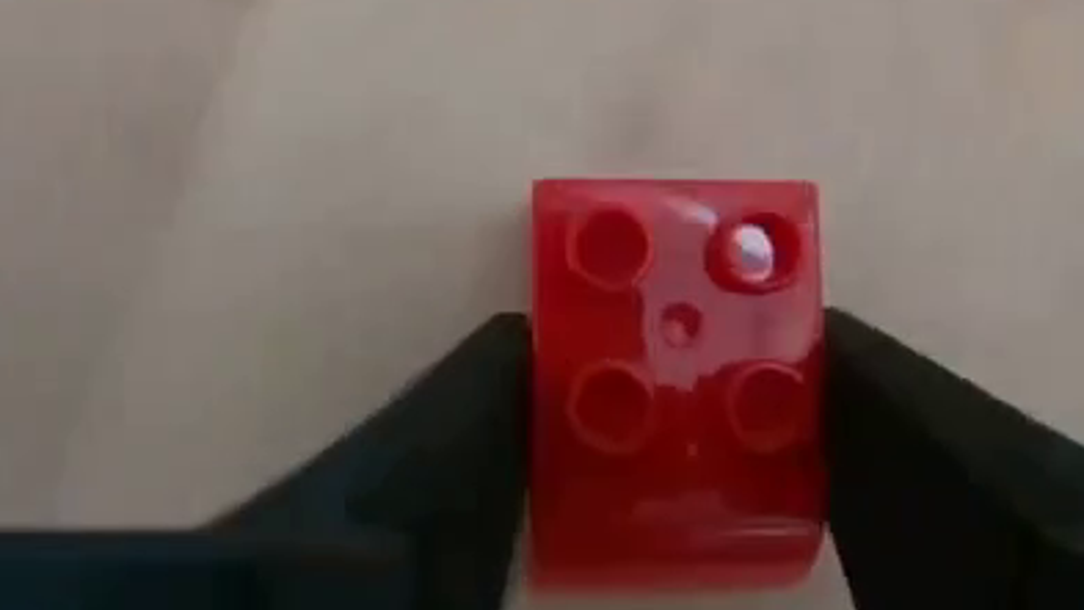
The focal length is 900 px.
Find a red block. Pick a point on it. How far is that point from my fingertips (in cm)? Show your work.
Where the fingertips would meet: at (657, 350), depth ≈ 10.9 cm
Red block: at (679, 484), depth ≈ 9.0 cm
Forward = object depth − fingertip depth = 9.0 − 10.9 = -1.9 cm
Right of the fingertips ≈ 0.0 cm
Down from the fingertips ≈ 1.0 cm
Total distance = √(forward² + right² + down²) = √((-1.9)² + 0.0² + 1.0²) = 2.1 cm
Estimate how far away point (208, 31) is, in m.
0.105
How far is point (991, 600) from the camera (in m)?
0.063
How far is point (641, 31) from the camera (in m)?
0.112
